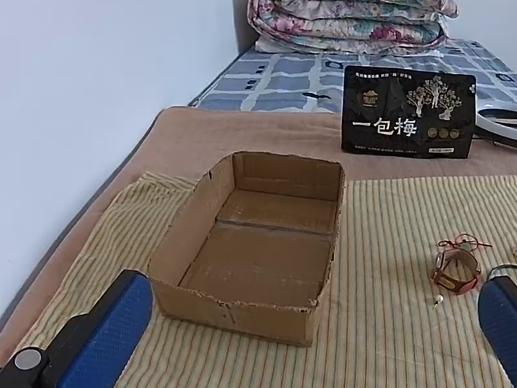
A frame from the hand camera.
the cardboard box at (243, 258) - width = 7.5 inches
